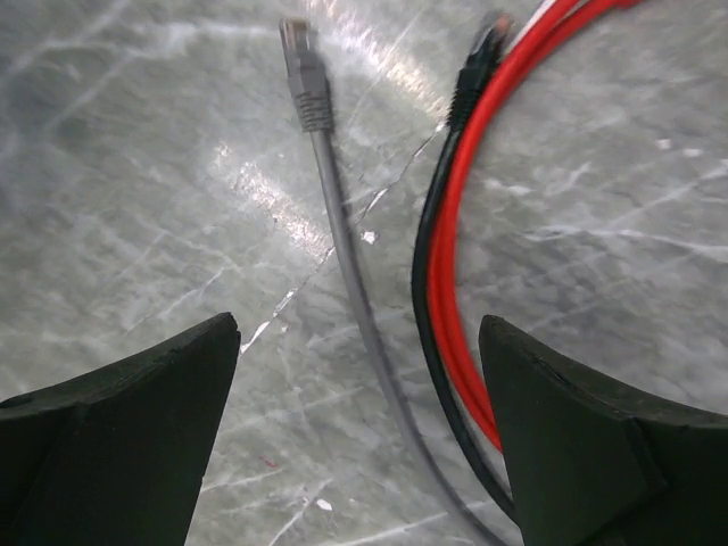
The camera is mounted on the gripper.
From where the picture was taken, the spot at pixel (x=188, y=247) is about 214 millimeters away.
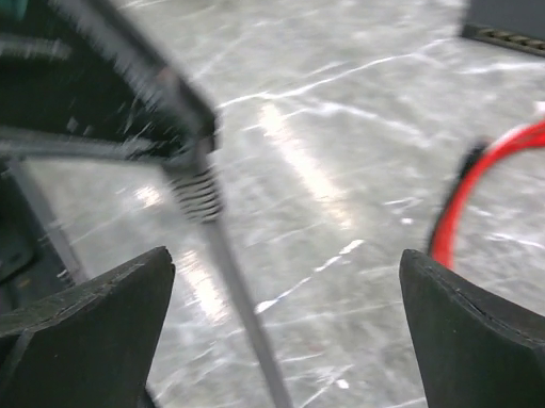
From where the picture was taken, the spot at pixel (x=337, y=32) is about 392 millimeters away.
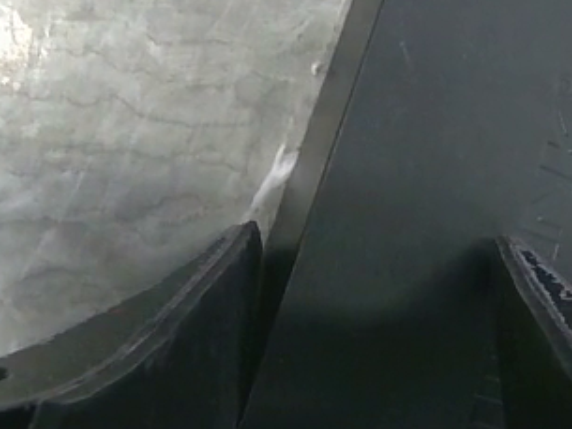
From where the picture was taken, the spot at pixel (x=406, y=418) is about 148 millimeters away.
